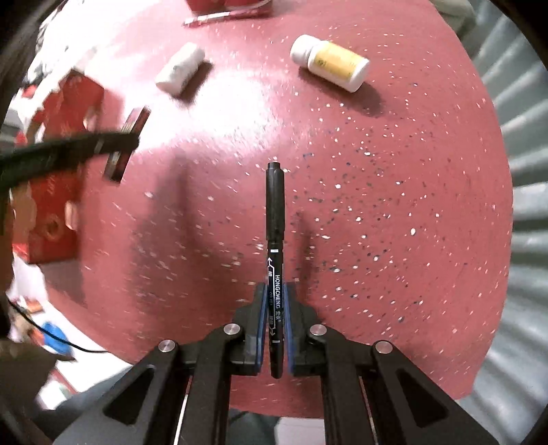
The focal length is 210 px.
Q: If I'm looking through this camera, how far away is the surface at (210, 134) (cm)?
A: 16.4cm.
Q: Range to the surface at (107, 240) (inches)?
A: 7.3in.
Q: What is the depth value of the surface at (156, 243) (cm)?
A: 17.4cm.
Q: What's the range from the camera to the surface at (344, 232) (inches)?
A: 5.9in.
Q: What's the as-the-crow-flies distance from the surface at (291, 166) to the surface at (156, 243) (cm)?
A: 13.8cm.
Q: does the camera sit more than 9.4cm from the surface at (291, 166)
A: Yes.
